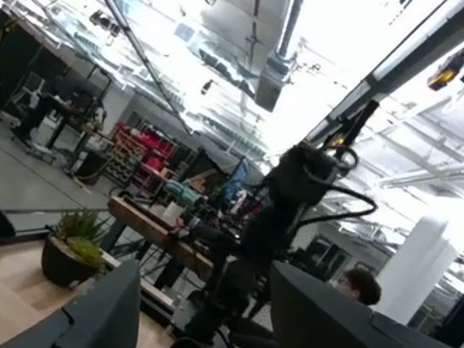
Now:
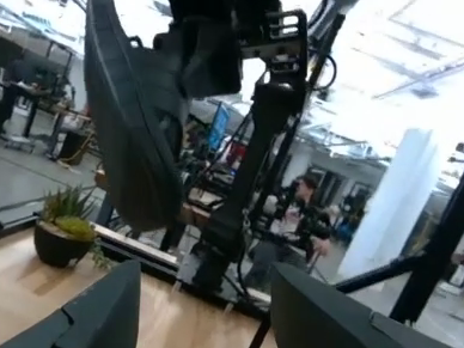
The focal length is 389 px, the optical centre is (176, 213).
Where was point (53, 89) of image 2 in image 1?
[86, 109]
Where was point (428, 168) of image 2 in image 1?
[434, 263]
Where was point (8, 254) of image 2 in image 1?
[15, 261]
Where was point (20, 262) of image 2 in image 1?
[25, 272]
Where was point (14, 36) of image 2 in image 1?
[62, 53]
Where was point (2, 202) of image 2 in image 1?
[12, 206]
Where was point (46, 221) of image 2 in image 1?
[57, 238]
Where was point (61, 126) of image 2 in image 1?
[85, 145]
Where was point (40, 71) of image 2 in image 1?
[78, 90]
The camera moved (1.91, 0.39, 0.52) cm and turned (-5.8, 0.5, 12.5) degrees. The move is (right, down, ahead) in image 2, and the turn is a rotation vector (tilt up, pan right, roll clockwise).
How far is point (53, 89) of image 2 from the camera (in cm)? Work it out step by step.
Match in image 1: (86, 109)
Lens distortion: small
Without the rotation = (86, 109) rotated by (5.8, -0.5, -12.5) degrees = (54, 89)
Disparity in x = 54 - 53 = 1 px, too small to triangulate
Depth ~ 479.1 cm
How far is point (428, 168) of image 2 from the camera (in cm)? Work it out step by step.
Match in image 1: (434, 263)
Lens distortion: small
Without the rotation = (434, 263) rotated by (5.8, -0.5, -12.5) degrees = (429, 167)
Disparity in x = 429 - 428 = 1 px, too small to triangulate
Depth ~ 378.8 cm
